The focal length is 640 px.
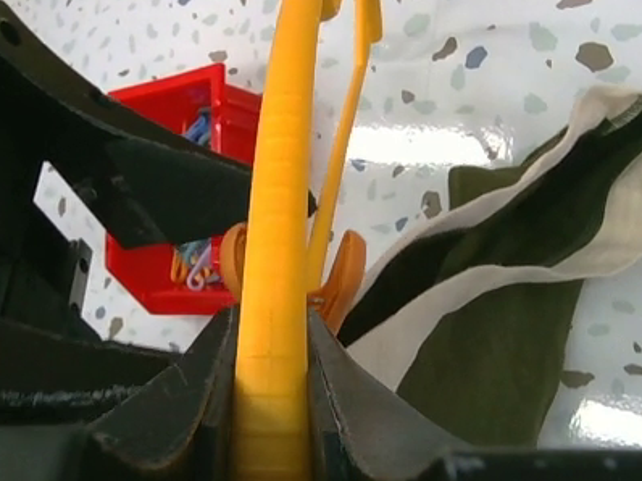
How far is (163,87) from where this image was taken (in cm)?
46.3

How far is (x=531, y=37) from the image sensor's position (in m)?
0.40

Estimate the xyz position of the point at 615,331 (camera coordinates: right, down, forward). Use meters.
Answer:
(0.167, 0.052, 0.372)

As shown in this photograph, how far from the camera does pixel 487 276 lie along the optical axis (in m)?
0.36

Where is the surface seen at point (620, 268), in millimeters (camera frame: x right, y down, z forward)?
(166, 16, 365)

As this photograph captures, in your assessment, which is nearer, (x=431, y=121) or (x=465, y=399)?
(x=465, y=399)

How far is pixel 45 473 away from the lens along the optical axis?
33mm

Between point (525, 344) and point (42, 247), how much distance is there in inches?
10.89

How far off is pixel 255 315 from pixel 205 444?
0.03m

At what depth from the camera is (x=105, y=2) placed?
24.50 inches

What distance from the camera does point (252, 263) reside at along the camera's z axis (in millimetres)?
109

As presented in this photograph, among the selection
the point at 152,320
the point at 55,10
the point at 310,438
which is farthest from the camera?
the point at 55,10

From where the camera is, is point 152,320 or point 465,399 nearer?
point 465,399

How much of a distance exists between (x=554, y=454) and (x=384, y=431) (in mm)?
45

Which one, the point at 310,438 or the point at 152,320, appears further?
the point at 152,320

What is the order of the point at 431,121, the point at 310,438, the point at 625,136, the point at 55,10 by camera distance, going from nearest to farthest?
the point at 310,438 → the point at 625,136 → the point at 431,121 → the point at 55,10

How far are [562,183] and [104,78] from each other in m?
0.45

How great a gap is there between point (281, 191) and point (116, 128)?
10.2cm

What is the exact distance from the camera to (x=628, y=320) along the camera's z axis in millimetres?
369

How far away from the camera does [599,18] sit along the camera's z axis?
38.4 centimetres

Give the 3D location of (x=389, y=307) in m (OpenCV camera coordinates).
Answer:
(0.039, 0.039, 0.372)

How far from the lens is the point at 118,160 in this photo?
0.665 feet
